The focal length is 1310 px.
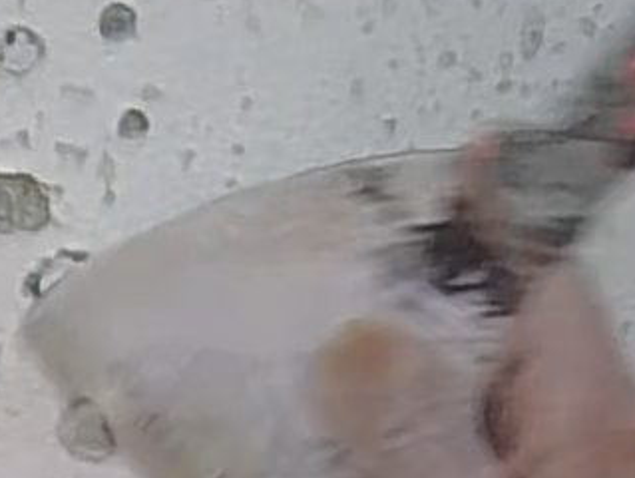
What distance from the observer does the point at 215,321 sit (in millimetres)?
294

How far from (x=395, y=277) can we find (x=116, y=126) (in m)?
0.075

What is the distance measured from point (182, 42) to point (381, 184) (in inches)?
2.60

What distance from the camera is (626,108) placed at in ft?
0.864

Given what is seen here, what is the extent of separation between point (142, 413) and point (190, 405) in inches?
0.44

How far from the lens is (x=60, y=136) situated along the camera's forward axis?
302mm

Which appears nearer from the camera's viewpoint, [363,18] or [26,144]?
[26,144]

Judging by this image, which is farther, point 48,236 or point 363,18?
point 363,18

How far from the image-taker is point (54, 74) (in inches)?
11.80

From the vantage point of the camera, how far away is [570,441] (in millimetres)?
269

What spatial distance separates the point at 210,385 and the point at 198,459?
0.020 meters

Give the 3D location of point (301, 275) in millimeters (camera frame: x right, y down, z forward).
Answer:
(-3, 8, 290)

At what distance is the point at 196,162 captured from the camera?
318 mm

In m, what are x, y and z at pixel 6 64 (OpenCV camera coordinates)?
(-0.068, -0.038, 0.294)

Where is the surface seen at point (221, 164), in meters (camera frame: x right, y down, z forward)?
(-0.023, -0.018, 0.321)

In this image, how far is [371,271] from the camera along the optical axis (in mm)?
288

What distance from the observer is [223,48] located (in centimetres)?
32.0

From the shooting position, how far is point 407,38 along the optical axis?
34.5 cm

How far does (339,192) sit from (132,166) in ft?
0.186
